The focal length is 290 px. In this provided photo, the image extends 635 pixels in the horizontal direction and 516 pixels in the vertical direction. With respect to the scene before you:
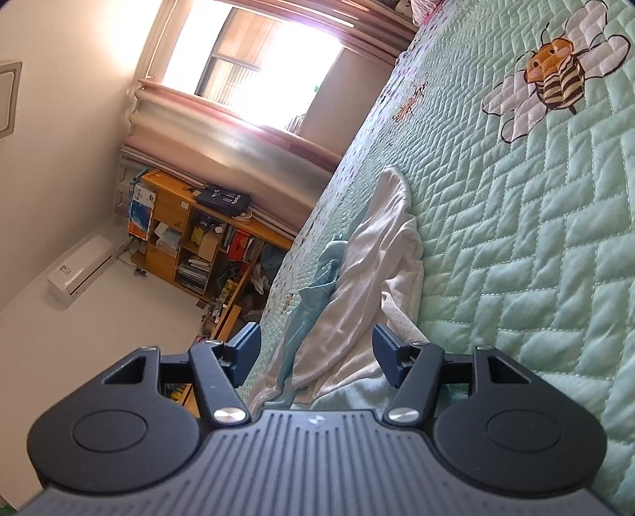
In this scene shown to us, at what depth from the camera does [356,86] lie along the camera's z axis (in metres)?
2.001

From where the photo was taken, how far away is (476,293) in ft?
0.443

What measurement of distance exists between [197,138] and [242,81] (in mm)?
996

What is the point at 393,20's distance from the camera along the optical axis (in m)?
1.554

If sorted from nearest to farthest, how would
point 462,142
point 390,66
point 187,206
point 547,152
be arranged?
1. point 547,152
2. point 462,142
3. point 390,66
4. point 187,206

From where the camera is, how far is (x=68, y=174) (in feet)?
5.966

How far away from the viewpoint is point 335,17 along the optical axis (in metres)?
1.662

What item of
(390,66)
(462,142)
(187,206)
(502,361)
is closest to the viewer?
(502,361)

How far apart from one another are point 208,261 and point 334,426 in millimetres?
2659

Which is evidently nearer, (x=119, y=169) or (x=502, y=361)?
(x=502, y=361)

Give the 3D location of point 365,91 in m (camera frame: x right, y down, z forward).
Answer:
(0.374, -1.266, 2.011)

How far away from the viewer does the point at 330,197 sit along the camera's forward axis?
1.118 meters

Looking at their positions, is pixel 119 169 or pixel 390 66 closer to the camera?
pixel 390 66

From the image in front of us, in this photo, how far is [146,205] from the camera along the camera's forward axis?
7.625 ft

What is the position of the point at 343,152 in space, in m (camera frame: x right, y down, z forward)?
(0.207, -0.824, 2.248)

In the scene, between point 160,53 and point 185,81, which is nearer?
point 160,53

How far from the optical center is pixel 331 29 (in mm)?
1735

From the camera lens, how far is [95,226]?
256.7cm

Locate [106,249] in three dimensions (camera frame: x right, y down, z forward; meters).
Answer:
(-2.115, -0.079, 2.438)

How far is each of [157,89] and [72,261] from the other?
1.789m

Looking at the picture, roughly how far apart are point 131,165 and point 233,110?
1278 mm

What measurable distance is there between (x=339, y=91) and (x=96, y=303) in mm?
2754

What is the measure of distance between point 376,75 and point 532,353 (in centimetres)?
235.3
